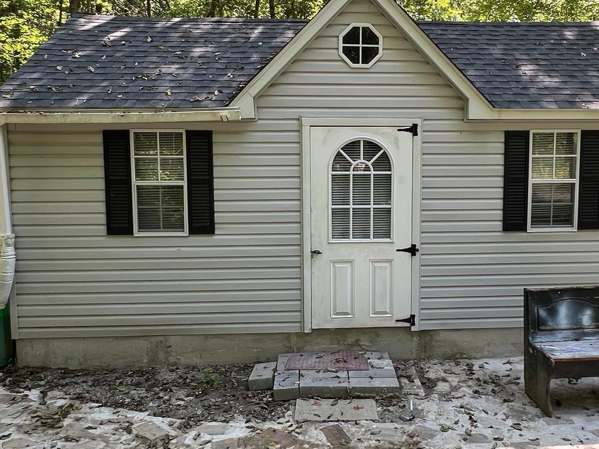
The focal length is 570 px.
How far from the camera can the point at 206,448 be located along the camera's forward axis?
5200 millimetres

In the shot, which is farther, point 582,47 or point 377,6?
point 582,47

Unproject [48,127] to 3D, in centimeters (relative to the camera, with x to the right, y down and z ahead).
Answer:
(-286, -114, 676)

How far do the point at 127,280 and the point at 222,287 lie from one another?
1128 mm

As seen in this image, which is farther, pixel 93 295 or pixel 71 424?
pixel 93 295

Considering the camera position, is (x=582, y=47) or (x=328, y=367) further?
(x=582, y=47)

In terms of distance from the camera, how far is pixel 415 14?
18556 mm

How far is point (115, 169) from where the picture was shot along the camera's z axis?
6857 millimetres

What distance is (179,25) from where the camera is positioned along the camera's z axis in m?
8.16

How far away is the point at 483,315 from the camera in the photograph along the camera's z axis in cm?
713

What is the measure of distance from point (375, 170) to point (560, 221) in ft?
8.25

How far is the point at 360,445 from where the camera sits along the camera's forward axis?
5.17 m

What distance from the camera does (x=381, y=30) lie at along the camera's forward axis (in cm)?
654

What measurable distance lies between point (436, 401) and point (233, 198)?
3262 millimetres

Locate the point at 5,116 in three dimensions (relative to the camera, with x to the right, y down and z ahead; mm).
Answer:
(-3163, -1197, 6406)

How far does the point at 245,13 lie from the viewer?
23.0 meters

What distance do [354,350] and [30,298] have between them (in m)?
3.93

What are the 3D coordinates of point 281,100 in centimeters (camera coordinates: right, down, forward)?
(-19, -149, 670)

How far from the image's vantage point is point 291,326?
7124mm

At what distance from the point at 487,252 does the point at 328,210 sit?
2094mm

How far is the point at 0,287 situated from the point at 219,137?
9.59ft
